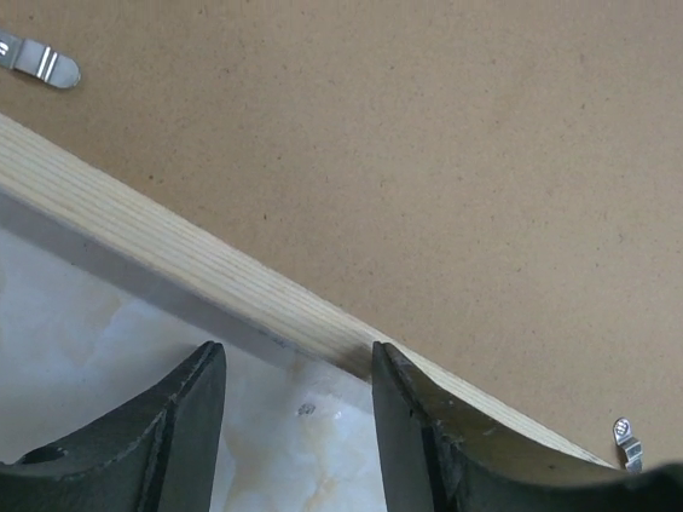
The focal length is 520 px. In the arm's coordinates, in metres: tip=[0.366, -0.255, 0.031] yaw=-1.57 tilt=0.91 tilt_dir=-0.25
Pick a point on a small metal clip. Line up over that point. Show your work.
Small metal clip: at (23, 55)
Spot straight below the gripper: (296, 358)
Gap right in the image ~ -0.072 m
Gap up in the image ~ 0.077 m
Image right, in the arm's axes = (cos(yaw), sin(yaw)) = (cos(-1.57), sin(-1.57)) = (0.001, -1.000)
Image up, in the arm's axes = (-sin(yaw), cos(yaw)) = (1.000, 0.001)
Move = gap right * image right + gap up * image up = -0.072 * (0.001, -1.000) + 0.077 * (1.000, 0.001) = (0.077, 0.072) m
New position = tip + move = (0.366, -0.255) + (0.077, 0.072) = (0.443, -0.183) m
Length of the move = sqrt(0.077**2 + 0.072**2) = 0.105 m
Already lined up (within 0.02 m)? 0.105 >= 0.02, so no
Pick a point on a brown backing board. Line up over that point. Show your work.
Brown backing board: at (508, 170)
Spot straight below the gripper: (296, 358)
Gap right in the image ~ 0.078 m
Gap up in the image ~ 0.062 m
Image right, in the arm's axes = (cos(yaw), sin(yaw)) = (cos(-1.57), sin(-1.57)) = (0.001, -1.000)
Image up, in the arm's axes = (-sin(yaw), cos(yaw)) = (1.000, 0.001)
Move = gap right * image right + gap up * image up = 0.078 * (0.001, -1.000) + 0.062 * (1.000, 0.001) = (0.062, -0.078) m
New position = tip + move = (0.366, -0.255) + (0.062, -0.078) = (0.428, -0.333) m
Length of the move = sqrt(0.062**2 + (-0.078)**2) = 0.100 m
Already lined up (within 0.02 m)? 0.100 >= 0.02, so no
